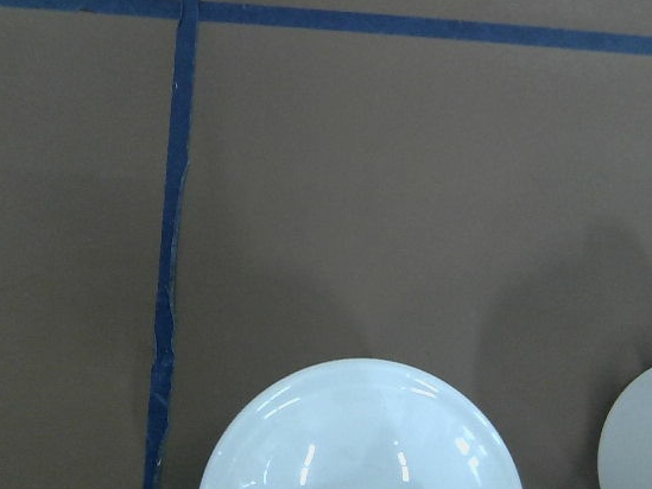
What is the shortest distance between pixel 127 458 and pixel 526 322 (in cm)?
19.1

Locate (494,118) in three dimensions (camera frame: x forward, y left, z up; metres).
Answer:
(0.261, -0.080, 0.060)

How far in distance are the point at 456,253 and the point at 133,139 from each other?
0.518 feet

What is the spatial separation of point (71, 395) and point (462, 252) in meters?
0.188

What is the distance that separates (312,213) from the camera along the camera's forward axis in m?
0.255

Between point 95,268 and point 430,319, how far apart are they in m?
0.154

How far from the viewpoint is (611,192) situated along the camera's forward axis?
0.858 feet

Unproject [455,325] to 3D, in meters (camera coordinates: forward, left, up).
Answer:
(0.254, -0.060, -0.038)

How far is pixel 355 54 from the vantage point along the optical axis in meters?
0.261

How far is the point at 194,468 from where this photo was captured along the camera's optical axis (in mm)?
245

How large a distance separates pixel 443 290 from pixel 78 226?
0.169 metres

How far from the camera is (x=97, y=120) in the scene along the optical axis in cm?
25.4

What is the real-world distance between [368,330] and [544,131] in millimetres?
126

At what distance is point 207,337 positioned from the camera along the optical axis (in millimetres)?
249

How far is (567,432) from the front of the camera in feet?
0.830

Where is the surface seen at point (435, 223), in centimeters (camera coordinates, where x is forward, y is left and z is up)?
(25.7, -5.1, 1.0)

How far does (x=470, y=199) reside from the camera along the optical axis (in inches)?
10.18

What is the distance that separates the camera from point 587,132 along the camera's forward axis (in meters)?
0.263
